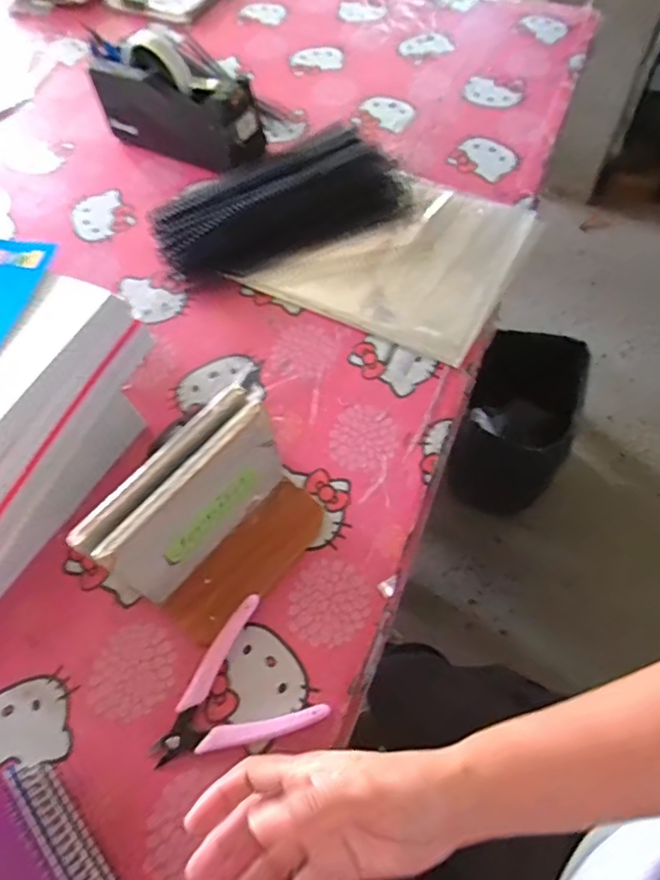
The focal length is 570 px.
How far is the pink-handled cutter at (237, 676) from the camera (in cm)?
41.1
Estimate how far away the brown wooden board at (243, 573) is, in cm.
46.5
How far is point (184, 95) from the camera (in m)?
0.662
